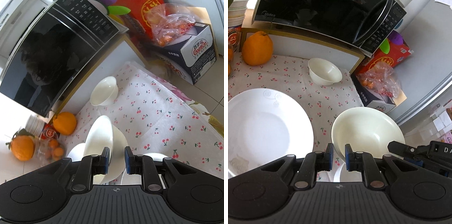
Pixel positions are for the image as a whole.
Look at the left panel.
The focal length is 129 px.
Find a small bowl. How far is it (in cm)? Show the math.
Position in the image: (105, 91)
Opposite edges: (96, 106), (115, 78)
Size in the image = √((115 - 96)² + (106 - 78)²) = 34 px
Physical size ≈ 10.9 cm
Distance = focal length · physical size / size in the image = 129 · 10.9 / 34 = 41.4 cm
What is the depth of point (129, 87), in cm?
40.0
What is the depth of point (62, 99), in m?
0.524
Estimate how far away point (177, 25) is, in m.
0.390
